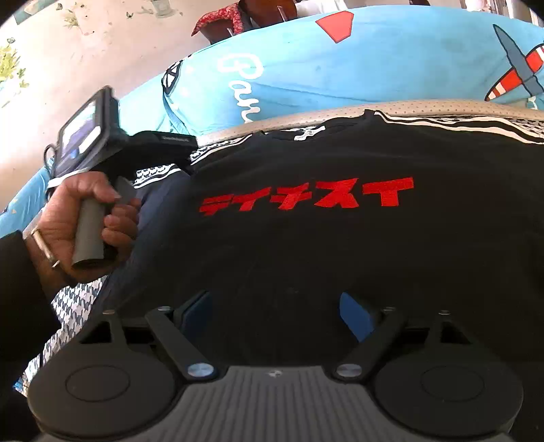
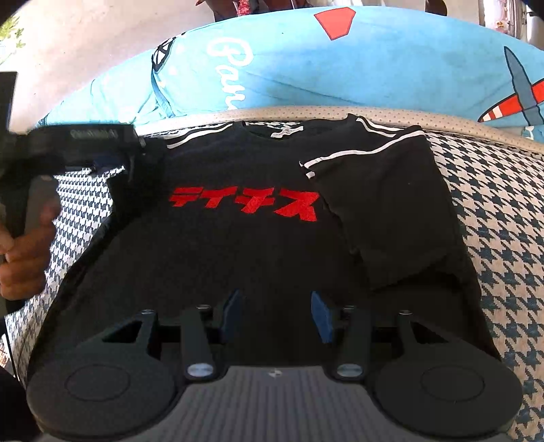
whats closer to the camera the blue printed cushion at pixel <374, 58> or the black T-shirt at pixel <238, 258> The black T-shirt
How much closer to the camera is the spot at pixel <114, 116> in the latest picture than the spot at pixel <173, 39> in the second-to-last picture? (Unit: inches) 31.9 in
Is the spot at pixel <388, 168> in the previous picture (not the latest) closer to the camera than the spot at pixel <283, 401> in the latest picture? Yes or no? No
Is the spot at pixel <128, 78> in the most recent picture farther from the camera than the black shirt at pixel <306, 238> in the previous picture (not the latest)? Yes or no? Yes
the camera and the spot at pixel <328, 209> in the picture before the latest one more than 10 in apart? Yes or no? No
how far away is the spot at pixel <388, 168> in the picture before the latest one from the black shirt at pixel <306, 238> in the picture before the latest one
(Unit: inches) Approx. 4.1 in
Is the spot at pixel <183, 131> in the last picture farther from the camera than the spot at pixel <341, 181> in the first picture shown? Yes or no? Yes
